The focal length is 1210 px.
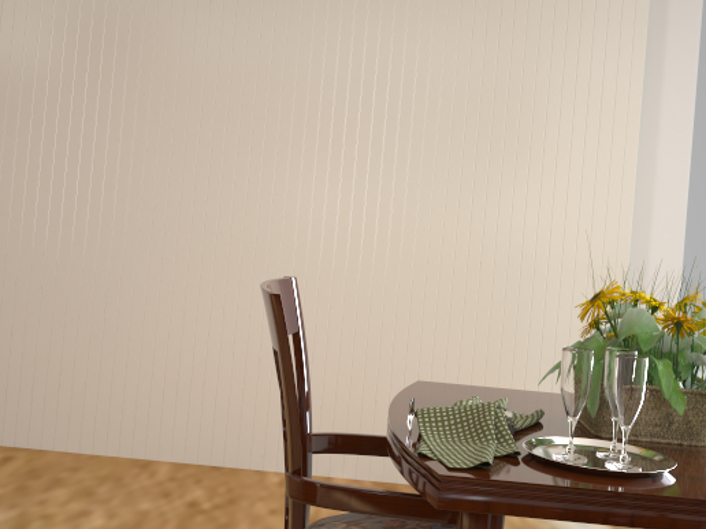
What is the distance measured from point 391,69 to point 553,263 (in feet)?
3.16

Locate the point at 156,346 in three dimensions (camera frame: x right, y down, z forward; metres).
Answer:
(-0.76, 0.31, 4.69)

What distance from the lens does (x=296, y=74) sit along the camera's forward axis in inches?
182

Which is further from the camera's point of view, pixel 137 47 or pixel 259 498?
pixel 137 47

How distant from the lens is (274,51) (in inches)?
182

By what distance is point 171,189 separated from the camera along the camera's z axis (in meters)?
4.65

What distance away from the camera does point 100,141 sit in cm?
465

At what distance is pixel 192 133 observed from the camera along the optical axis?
15.2 ft

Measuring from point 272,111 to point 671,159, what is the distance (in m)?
1.55

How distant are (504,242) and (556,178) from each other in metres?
0.32

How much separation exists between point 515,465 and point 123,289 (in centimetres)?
328

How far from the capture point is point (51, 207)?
4666mm

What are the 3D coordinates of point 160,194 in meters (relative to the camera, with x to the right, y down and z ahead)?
(-0.74, -0.27, 4.66)

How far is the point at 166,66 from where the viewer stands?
4623mm

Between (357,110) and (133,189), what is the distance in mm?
921

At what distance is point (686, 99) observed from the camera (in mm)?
4667

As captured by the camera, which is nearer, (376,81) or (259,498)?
(259,498)

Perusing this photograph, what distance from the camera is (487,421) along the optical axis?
1693mm

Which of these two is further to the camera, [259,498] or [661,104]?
[661,104]

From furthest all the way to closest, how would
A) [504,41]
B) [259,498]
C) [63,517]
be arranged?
[504,41]
[259,498]
[63,517]

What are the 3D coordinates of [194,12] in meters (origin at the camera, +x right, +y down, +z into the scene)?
(-0.61, -0.97, 4.61)

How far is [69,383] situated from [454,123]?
179cm

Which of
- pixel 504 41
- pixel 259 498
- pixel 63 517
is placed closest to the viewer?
pixel 63 517
